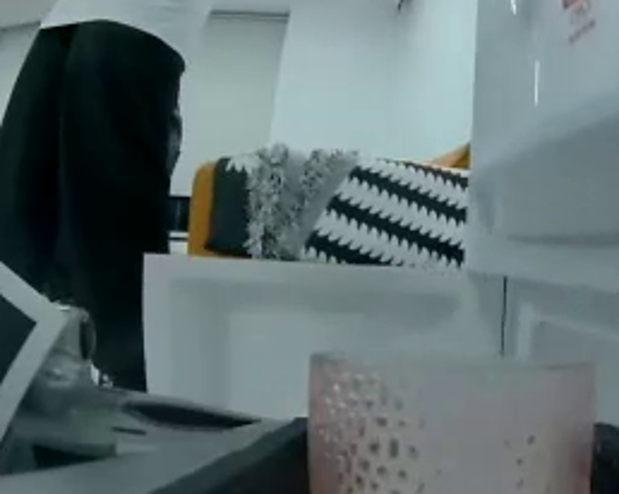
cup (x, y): (447,473)
